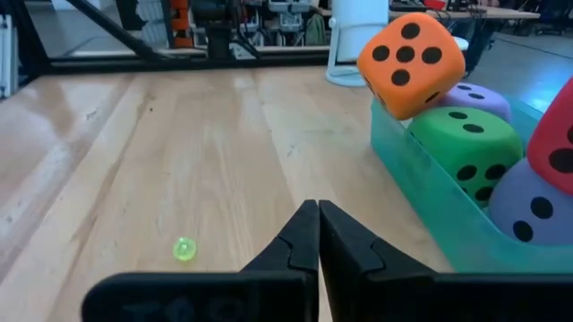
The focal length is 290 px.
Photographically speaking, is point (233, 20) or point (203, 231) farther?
point (233, 20)

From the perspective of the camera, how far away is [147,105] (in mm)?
470

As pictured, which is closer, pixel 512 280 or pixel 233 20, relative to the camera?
pixel 512 280

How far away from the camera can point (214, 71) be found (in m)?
0.625

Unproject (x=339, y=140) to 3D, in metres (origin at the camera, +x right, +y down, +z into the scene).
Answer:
(0.072, -0.028, 0.398)

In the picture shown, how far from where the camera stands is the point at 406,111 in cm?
29.2

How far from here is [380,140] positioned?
1.173 feet

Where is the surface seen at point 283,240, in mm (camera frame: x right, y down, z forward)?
(-1, 20, 72)

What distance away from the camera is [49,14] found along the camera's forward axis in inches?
128.99

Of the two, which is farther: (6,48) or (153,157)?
(6,48)

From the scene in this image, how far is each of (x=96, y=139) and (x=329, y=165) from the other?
309mm

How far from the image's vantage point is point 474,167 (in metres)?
0.248

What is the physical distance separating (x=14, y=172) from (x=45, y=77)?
1.139 feet

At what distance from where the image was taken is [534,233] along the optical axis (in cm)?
22.0

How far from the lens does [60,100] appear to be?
1.565 ft

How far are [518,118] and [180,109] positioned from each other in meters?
0.467

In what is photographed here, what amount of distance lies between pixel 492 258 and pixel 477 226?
0.022 m

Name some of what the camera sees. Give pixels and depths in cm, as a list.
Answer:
- tiny glossy yellow-green bead [185, 249]: 23.1 cm
